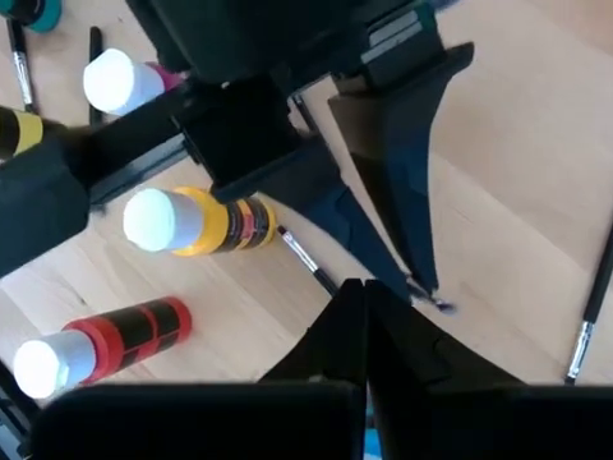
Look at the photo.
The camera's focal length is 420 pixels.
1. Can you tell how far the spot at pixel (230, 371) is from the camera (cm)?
Relative to the camera, the spot at pixel (230, 371) sits at a depth of 27.7 cm.
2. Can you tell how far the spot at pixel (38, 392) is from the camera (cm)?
Relative to the camera, the spot at pixel (38, 392) sits at a depth of 19.5 cm.
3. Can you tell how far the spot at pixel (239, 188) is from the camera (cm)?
Relative to the camera, the spot at pixel (239, 188) sits at a depth of 10.4 cm.
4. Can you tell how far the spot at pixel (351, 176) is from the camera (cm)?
Relative to the camera, the spot at pixel (351, 176) sits at a depth of 25.1 cm.
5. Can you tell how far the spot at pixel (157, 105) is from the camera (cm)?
Relative to the camera, the spot at pixel (157, 105) sits at a depth of 11.2 cm.
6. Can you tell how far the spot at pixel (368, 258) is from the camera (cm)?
Relative to the camera, the spot at pixel (368, 258) sits at a depth of 13.1 cm.
